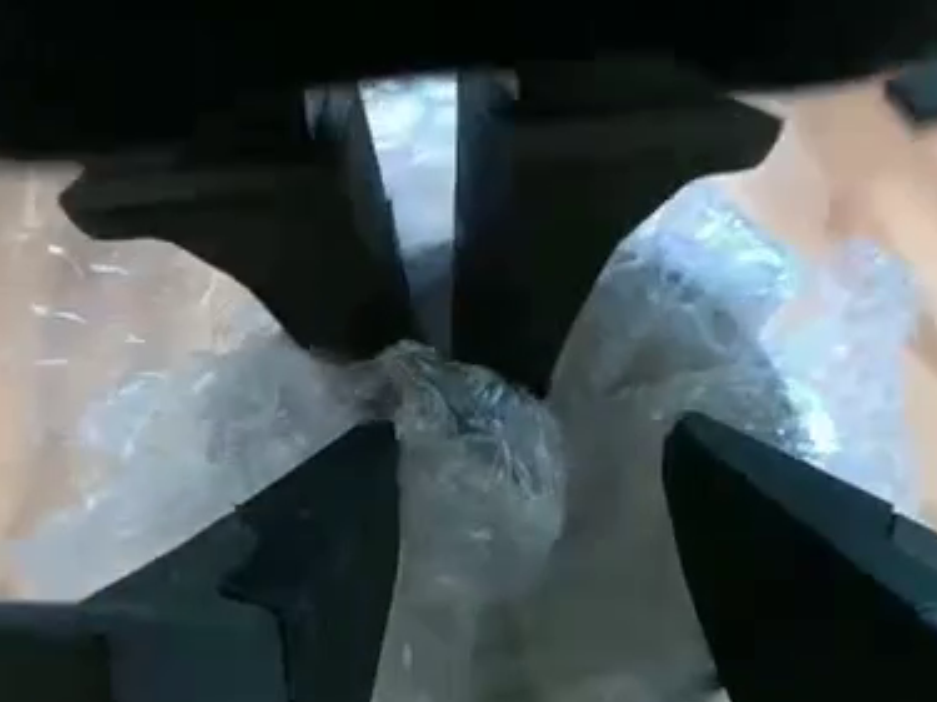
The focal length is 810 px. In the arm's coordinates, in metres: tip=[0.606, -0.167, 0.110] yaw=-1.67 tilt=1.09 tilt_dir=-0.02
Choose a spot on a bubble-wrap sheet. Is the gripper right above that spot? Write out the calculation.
Bubble-wrap sheet: at (510, 483)
Where the gripper would land: (555, 693)
Offset right in the image ≈ -0.001 m
Offset up in the image ≈ 0.003 m
Image right, in the arm's axes = (cos(yaw), sin(yaw)) = (cos(-1.67), sin(-1.67)) = (-0.099, -0.995)
Image up, in the arm's axes = (-sin(yaw), cos(yaw)) = (0.995, -0.099)
Move = offset right × image right + offset up × image up = -0.001 × (-0.099, -0.995) + 0.003 × (0.995, -0.099) = (0.003, 0.001) m
Target = tip + move = (0.606, -0.167) + (0.003, 0.001) = (0.609, -0.166) m
Distance to move = √(0.003² + 0.001²) = 0.003 m
Lined up (within 0.02 m)? 0.003 < 0.02, so yes
